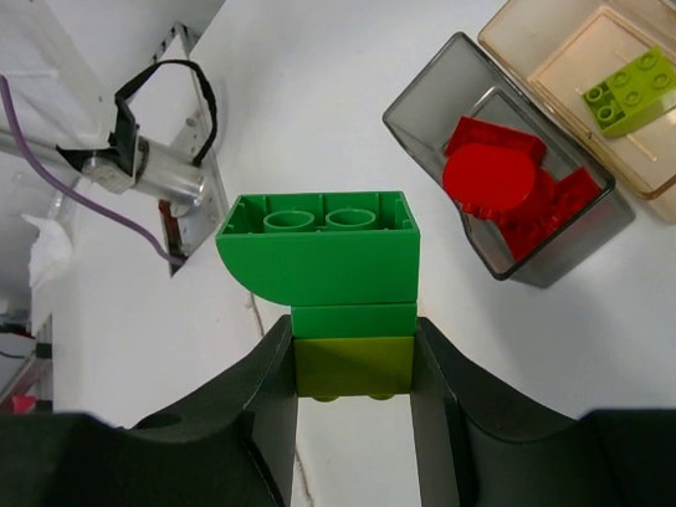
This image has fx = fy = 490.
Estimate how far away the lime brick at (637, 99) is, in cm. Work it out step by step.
Actual span ≈ 3.7 cm
Edge pixels: (619, 69), (651, 121)
Apparent span = sqrt((651 - 619)^2 + (121 - 69)^2) = 61 px
Distance = focal length * actual span / apparent span = 490 * 3.7 / 61 = 29.7 cm
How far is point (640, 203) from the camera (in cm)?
29.2
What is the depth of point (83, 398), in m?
0.730
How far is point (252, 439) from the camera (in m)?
0.074
